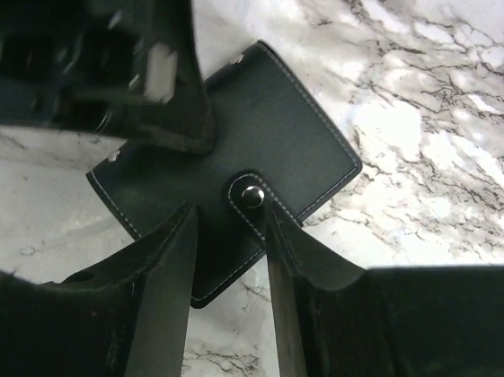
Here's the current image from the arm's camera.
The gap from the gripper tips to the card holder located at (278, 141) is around 4.0 centimeters.
